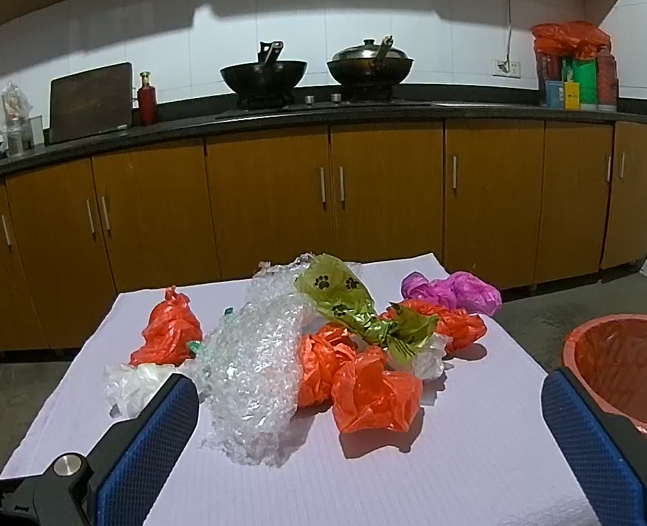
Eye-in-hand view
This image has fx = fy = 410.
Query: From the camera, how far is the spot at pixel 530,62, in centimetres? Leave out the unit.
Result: 166.6
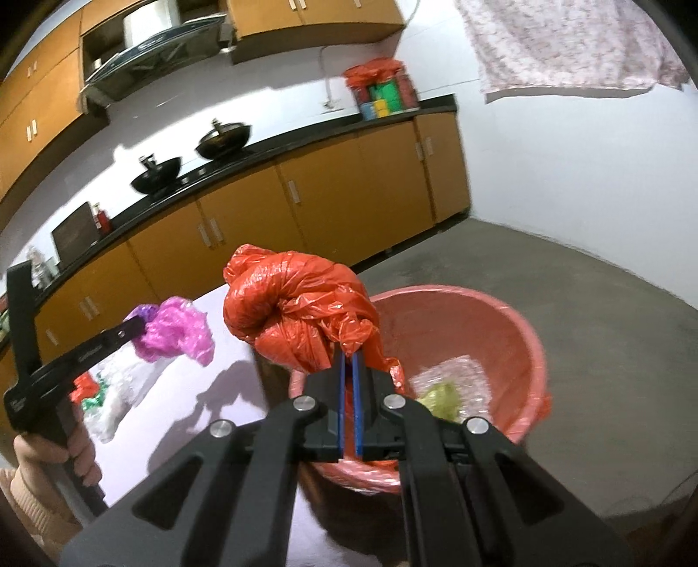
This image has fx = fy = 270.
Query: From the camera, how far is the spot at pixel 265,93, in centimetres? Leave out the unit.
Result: 128.9
